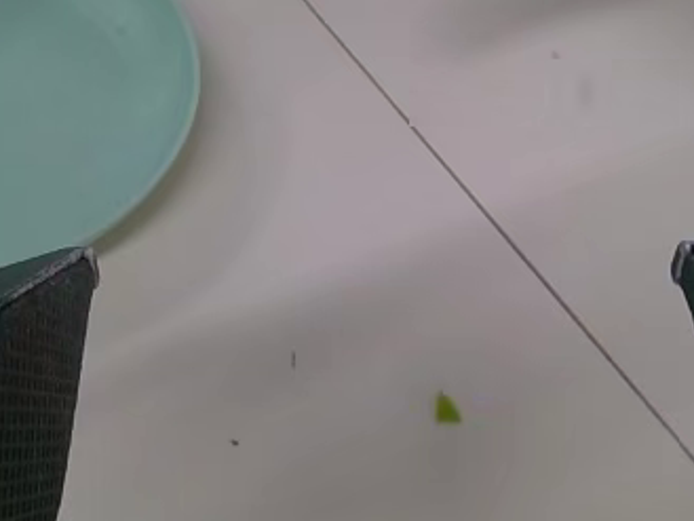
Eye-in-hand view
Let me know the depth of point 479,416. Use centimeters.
Point 479,416 sits about 29cm away.

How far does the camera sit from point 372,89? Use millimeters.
I'd estimate 370mm.

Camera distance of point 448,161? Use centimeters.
Roughly 36cm.

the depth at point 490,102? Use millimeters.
388mm.

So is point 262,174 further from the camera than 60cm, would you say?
No.

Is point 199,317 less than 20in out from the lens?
Yes.

